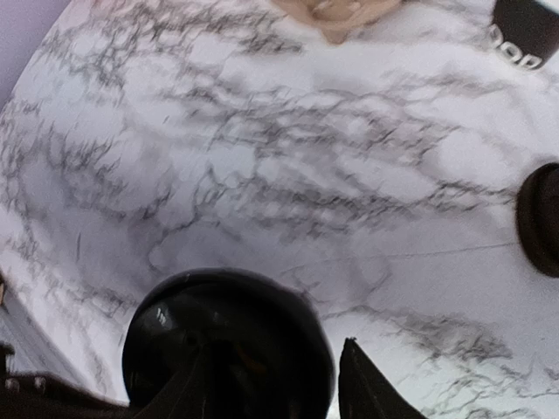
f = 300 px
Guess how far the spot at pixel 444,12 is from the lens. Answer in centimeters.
approximately 22.4 cm

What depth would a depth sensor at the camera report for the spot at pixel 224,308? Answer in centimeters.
approximately 8.9 cm

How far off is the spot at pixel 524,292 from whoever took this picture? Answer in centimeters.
approximately 16.4 cm

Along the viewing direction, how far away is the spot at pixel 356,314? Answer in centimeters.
approximately 19.4 cm

